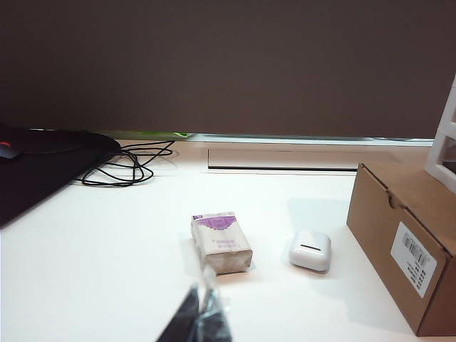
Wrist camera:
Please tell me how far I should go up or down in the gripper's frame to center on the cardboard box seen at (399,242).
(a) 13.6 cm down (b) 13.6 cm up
a
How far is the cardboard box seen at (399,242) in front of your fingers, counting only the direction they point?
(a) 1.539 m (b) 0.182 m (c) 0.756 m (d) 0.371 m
b
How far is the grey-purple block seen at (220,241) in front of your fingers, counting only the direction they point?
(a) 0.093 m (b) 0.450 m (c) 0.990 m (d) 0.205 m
d
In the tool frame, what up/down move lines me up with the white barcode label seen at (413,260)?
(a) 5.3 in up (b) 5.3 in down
b
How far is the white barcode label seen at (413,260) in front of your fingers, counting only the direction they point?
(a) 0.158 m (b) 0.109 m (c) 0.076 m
a
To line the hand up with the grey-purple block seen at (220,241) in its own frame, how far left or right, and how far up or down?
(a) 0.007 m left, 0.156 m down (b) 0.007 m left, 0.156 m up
a
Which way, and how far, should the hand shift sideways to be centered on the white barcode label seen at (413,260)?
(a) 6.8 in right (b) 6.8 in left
a
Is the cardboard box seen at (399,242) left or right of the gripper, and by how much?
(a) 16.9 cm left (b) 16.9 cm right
b
